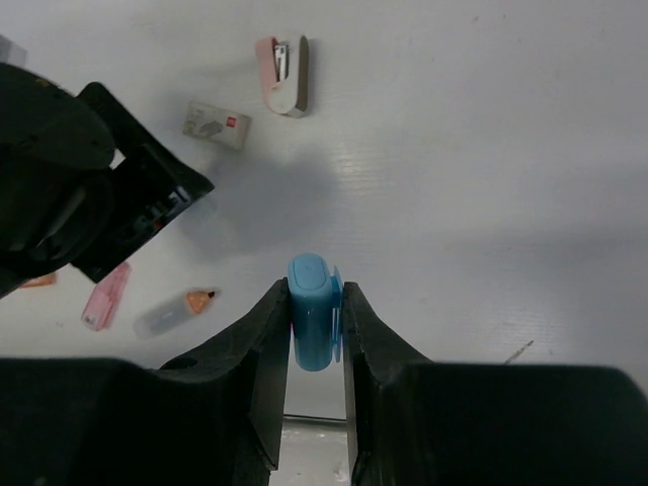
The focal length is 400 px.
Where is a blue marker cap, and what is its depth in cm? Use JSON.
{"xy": [316, 289], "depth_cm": 12.6}
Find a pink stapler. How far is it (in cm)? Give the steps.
Location: (281, 60)
Edge pixels: (281, 42), (281, 113)
Size in the image = 113 - 42 = 71 px
True size ≈ 5.9 cm
Depth = focal length * true size / size in the image = 400 * 5.9 / 71 = 33.2 cm
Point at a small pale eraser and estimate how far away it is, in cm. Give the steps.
Location: (213, 124)
Edge pixels: (186, 116), (246, 133)
Size in the image = sqrt((246 - 186)^2 + (133 - 116)^2) = 62 px
True size ≈ 5.7 cm
Depth = focal length * true size / size in the image = 400 * 5.7 / 62 = 36.8 cm
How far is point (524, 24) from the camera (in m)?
0.296
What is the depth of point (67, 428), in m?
0.030
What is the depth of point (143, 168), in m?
0.260
